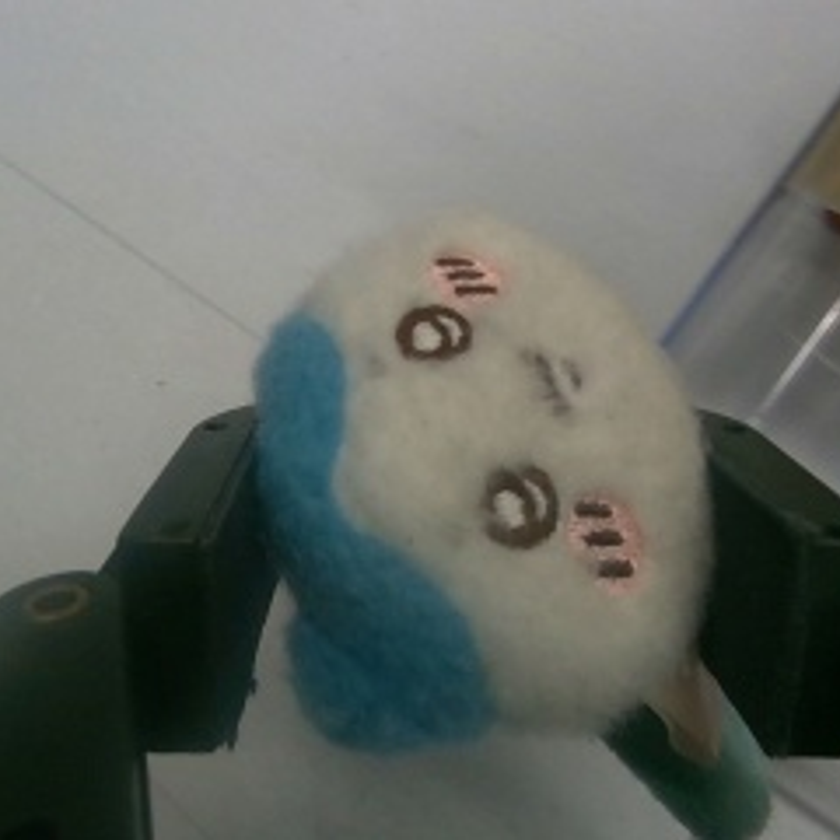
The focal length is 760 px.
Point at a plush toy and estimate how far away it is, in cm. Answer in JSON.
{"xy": [481, 481], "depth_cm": 6.4}
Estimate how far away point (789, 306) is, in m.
0.19
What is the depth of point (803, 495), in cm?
7.3
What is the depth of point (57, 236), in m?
0.21
